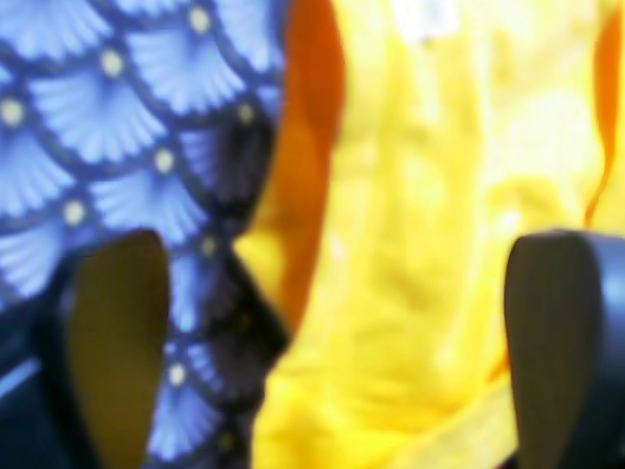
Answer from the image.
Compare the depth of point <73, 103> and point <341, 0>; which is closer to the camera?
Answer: That would be point <341, 0>.
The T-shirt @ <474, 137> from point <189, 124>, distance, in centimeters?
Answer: Around 8.0 centimetres.
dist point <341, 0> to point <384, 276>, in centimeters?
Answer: ~6.0 centimetres
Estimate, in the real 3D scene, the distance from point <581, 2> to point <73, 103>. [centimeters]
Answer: 12.8 centimetres or so.
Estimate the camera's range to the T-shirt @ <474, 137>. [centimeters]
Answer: Its depth is about 15.0 centimetres.
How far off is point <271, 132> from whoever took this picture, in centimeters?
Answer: 19.9 centimetres.
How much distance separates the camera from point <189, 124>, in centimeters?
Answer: Close to 18.6 centimetres.
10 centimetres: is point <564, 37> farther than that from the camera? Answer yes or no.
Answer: Yes
